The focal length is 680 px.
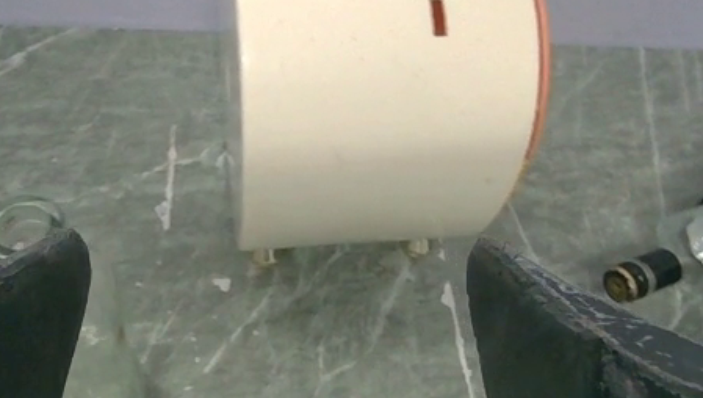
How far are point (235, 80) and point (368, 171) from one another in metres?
0.091

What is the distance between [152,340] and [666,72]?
590mm

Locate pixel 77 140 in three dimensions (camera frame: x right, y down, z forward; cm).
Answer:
(-23.5, -5.0, 56.2)

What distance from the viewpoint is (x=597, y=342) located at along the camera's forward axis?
0.090m

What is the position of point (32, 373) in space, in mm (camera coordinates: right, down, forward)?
(-56, 30, 115)

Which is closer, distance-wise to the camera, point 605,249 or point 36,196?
point 36,196

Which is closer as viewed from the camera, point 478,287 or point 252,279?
point 478,287

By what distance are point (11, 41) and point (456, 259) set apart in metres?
0.451

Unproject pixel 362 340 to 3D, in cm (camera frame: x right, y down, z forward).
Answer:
(0.7, 10.6, 51.6)

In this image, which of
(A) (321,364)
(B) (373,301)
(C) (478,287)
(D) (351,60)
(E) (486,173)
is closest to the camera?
(C) (478,287)

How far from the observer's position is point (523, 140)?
39.2cm

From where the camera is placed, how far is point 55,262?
125mm

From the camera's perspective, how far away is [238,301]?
51.4cm

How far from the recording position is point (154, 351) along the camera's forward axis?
48.2cm

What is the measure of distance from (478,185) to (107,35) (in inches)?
15.99

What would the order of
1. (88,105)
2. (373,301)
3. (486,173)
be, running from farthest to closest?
(88,105) > (373,301) > (486,173)

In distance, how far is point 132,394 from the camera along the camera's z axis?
0.428m

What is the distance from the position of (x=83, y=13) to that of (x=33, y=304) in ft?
1.907

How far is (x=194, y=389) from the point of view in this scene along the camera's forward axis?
47.4 centimetres

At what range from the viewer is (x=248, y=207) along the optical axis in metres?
0.392

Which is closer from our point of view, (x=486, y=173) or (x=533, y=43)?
(x=533, y=43)

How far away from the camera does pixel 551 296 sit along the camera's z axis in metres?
0.108
